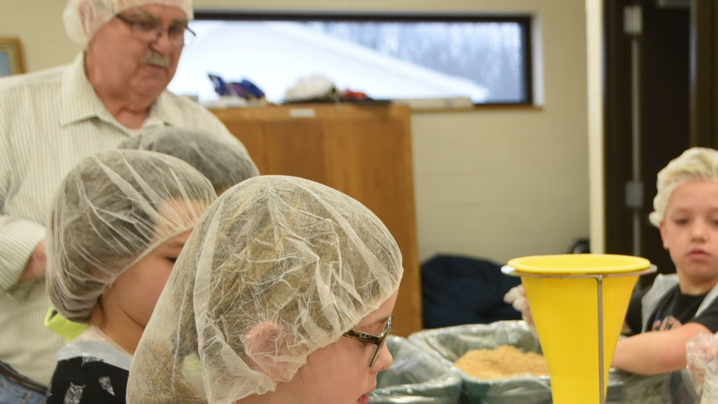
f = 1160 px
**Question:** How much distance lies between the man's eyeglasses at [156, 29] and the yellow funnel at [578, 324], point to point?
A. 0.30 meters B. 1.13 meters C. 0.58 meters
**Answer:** B

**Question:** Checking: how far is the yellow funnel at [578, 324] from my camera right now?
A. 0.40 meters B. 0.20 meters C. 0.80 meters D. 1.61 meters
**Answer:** D

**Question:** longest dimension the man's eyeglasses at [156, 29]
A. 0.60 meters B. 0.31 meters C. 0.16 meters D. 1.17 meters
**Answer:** C

